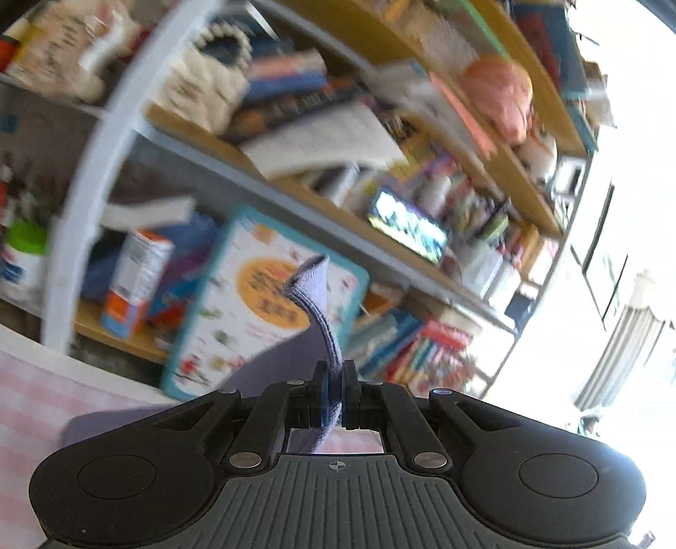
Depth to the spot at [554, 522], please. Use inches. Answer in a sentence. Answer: From the viewpoint of this photo, the spot at [554, 522] is 1.4 in away.
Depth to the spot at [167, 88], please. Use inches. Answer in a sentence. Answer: From the viewpoint of this photo, the spot at [167, 88] is 10.6 in away.
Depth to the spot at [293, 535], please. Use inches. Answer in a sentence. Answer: From the viewpoint of this photo, the spot at [293, 535] is 1.6 in away.
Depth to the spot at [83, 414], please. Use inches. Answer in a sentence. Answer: From the viewpoint of this photo, the spot at [83, 414] is 9.4 in away.
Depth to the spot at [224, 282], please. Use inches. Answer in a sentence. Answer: From the viewpoint of this photo, the spot at [224, 282] is 15.9 in away.
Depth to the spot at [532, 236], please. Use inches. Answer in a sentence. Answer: From the viewpoint of this photo, the spot at [532, 236] is 28.1 in away.
